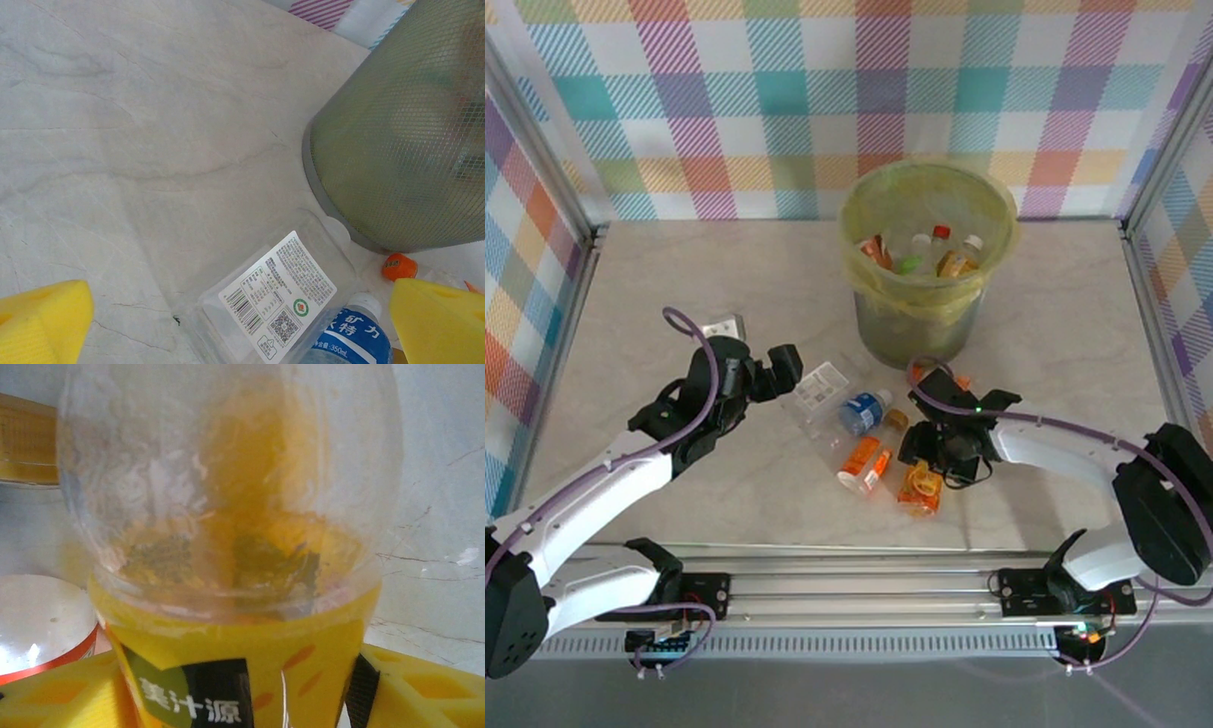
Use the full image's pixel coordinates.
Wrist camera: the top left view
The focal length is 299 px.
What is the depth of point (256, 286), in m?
0.213
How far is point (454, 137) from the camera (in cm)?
20.6
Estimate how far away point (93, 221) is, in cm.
23.6
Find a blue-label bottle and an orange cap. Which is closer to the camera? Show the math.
Blue-label bottle: pixel (355, 334), depth ≈ 22.4 cm
Orange cap: pixel (398, 265), depth ≈ 31.0 cm
Comparison: 22.4 < 31.0
Closer to the camera: blue-label bottle
